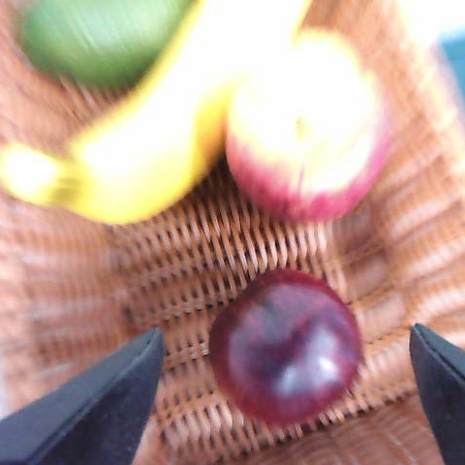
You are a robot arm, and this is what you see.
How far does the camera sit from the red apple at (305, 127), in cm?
17.0 cm.

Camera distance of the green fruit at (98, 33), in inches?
7.6 in.

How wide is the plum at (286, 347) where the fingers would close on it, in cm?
5.5 cm.

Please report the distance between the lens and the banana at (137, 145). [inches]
6.8 in.

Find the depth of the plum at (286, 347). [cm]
15.4 cm.

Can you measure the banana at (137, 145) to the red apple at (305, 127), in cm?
6.7 cm.

